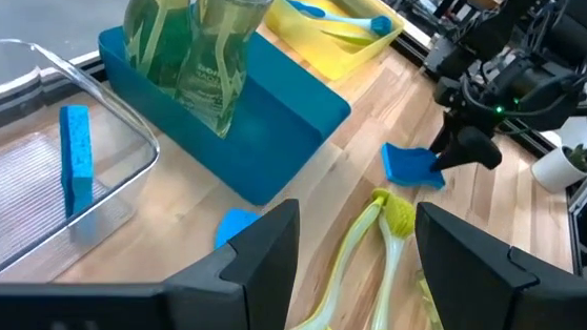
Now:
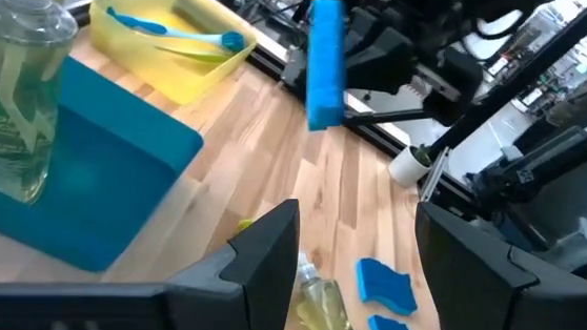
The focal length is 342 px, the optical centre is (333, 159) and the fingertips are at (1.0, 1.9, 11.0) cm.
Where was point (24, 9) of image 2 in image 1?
out of view
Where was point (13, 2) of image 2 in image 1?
out of view
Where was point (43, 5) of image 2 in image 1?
out of view
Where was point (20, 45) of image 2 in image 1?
[237, 5]
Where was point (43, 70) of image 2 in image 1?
[246, 31]
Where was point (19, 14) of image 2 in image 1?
out of view
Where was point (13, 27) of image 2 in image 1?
out of view
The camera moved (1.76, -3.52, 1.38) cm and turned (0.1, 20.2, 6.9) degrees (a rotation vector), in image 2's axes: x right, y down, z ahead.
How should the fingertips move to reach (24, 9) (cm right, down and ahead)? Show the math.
Match in image 1: out of view, so can't triangulate
Depth ≈ 21.0 cm
Right of the camera ≈ -19.2 cm
Down from the camera ≈ -9.3 cm
From the fingertips = (right, down, depth) - fingertips = (-19.2, -9.3, 21.0) - (1.0, 1.9, 11.0) = (-20.2, -11.2, 10.0) cm
Between the fingers? no
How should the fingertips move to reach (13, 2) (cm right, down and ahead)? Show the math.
Match in image 1: out of view, so can't triangulate
Depth ≈ 20.6 cm
Right of the camera ≈ -19.5 cm
Down from the camera ≈ -9.6 cm
From the fingertips = (right, down, depth) - fingertips = (-19.5, -9.6, 20.6) - (1.0, 1.9, 11.0) = (-20.5, -11.5, 9.6) cm
Between the fingers? no
